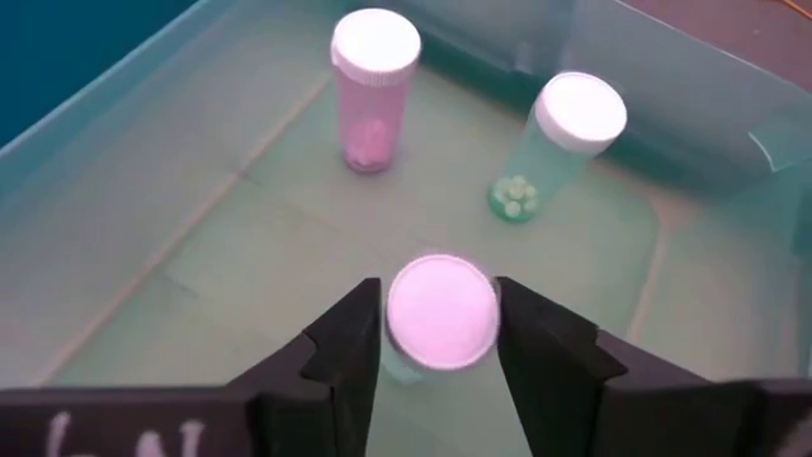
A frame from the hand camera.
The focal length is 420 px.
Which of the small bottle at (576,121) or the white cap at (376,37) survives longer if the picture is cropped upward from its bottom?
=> The white cap.
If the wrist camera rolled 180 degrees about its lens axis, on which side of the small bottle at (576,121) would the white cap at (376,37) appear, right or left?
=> Right.
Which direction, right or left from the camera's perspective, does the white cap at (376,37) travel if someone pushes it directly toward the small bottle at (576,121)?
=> Right.
